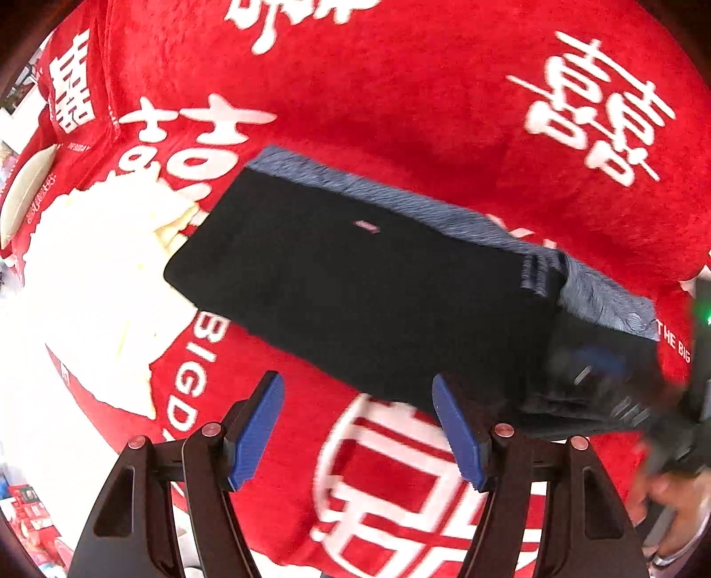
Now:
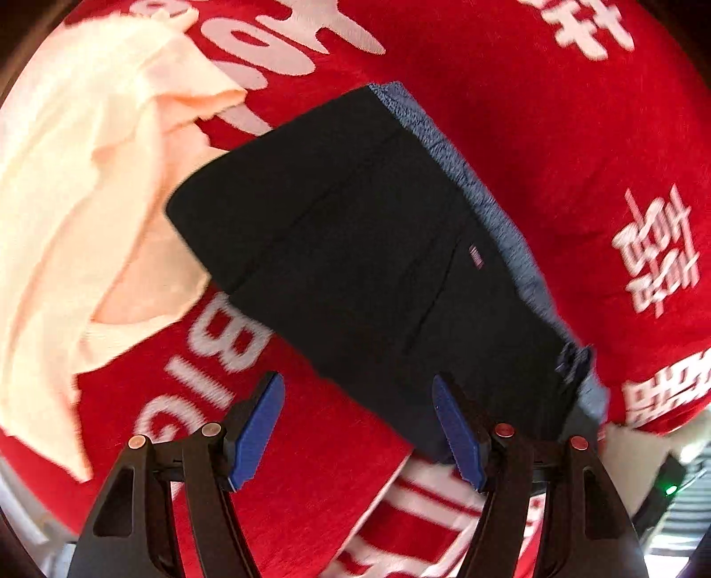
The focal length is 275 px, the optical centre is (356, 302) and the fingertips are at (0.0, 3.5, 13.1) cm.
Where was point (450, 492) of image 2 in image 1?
[414, 434]
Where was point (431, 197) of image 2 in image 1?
[306, 206]
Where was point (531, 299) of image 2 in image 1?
[462, 233]
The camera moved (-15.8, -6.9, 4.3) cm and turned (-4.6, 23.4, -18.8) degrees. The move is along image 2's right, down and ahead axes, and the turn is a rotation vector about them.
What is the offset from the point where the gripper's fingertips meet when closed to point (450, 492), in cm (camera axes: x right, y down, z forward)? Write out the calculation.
In image 1: (414, 434)
Lens distortion: too large to triangulate
Estimated depth: about 18.7 cm
Right of the camera: about 8.2 cm
Down from the camera: about 16.6 cm
Offset = (right, down, depth) - fingertips = (8.2, 16.6, 18.7) - (0.0, 3.5, 13.1) = (8.2, 13.1, 5.6) cm
Between the fingers? no
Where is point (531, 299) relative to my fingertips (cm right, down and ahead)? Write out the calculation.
In image 1: (462, 233)
Lens distortion: too large to triangulate
Estimated depth: about 22.7 cm
Right of the camera: about 16.9 cm
Down from the camera: about -0.3 cm
Offset = (right, down, depth) - fingertips = (16.9, -0.3, 22.7) - (0.0, 3.5, 13.1) = (16.9, -3.8, 9.6) cm
Between the fingers? no
